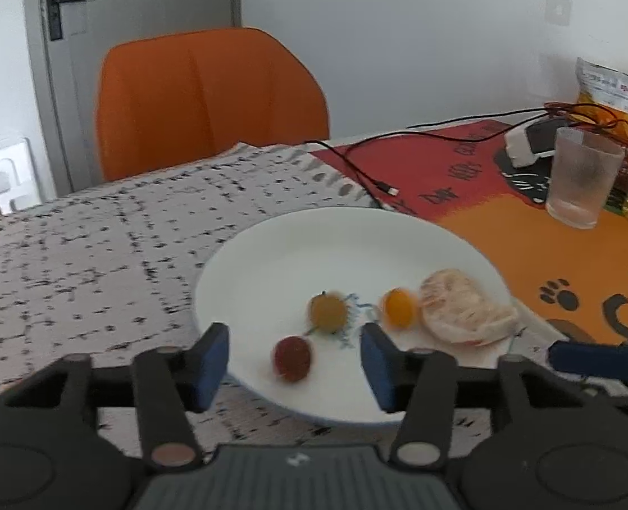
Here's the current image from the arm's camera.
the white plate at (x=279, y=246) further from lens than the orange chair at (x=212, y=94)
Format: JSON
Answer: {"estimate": false}
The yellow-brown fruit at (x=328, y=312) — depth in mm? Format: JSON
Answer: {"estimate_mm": 266}
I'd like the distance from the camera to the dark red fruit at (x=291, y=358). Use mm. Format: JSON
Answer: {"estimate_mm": 232}
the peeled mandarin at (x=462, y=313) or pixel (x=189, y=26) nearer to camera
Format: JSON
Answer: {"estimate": "peeled mandarin at (x=462, y=313)"}
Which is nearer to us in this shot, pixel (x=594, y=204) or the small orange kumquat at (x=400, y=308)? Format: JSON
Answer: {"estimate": "small orange kumquat at (x=400, y=308)"}
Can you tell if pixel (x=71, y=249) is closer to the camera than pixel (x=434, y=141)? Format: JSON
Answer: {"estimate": true}
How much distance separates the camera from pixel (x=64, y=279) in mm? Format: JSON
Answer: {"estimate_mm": 311}
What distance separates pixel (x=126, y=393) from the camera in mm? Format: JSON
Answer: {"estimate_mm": 88}
